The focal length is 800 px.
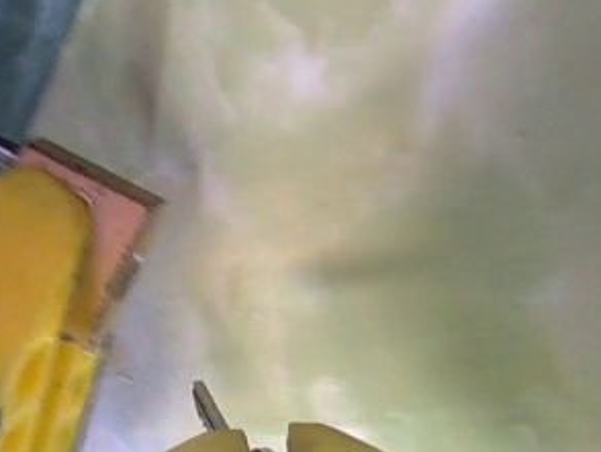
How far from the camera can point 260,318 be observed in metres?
0.14

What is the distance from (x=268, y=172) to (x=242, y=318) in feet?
0.10

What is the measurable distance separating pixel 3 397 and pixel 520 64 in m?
0.08

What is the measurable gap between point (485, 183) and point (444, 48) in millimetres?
16

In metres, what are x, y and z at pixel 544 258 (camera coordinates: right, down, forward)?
(0.026, 0.003, 0.086)

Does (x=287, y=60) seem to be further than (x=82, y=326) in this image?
No

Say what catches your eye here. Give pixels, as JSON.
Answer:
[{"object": "thin dark-grey metal key", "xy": [205, 403]}]

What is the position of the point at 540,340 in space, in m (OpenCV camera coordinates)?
(0.026, 0.012, 0.090)

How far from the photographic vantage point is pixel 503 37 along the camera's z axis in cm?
8.3

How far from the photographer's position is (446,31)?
8.8 cm

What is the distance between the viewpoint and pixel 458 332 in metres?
0.10

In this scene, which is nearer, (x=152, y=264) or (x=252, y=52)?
(x=252, y=52)

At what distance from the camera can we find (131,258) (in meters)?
0.14

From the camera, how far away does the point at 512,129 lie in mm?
85

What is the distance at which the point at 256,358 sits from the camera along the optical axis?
14.4 cm

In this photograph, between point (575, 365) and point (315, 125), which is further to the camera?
point (315, 125)

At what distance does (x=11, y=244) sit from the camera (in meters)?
0.12

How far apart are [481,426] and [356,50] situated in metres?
0.05
